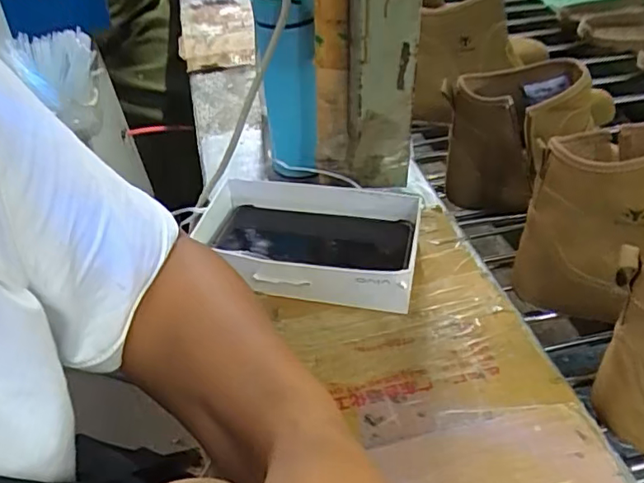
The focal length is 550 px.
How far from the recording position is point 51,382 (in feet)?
0.78

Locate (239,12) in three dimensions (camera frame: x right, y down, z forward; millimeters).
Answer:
(-139, -386, 929)

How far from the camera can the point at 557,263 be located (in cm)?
46.8

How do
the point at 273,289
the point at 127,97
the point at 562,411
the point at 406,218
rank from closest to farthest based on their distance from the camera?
the point at 562,411, the point at 273,289, the point at 406,218, the point at 127,97

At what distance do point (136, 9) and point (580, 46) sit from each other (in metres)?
0.87

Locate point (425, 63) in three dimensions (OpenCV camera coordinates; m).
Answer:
(0.124, -0.213, 0.665)

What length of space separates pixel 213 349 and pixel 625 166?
0.34m

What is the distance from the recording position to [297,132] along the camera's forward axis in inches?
26.70

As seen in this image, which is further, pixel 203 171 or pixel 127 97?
pixel 127 97

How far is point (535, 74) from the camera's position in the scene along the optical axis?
1.719 ft

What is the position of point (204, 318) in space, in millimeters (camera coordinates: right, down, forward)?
(-61, 40, 287)

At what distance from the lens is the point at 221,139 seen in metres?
0.67

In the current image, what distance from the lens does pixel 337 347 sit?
0.43 metres

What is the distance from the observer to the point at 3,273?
0.672 feet

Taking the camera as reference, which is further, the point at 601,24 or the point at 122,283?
the point at 601,24

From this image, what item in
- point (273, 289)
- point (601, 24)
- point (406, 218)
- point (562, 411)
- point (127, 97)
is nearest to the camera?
point (562, 411)

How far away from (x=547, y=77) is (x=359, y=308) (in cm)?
28.6

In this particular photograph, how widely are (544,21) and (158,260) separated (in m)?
1.01

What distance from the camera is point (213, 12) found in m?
0.95

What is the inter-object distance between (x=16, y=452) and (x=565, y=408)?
1.091 ft

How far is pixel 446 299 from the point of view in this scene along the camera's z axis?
46.6cm

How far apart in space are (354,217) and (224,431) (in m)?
0.29

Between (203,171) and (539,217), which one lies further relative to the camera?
(203,171)
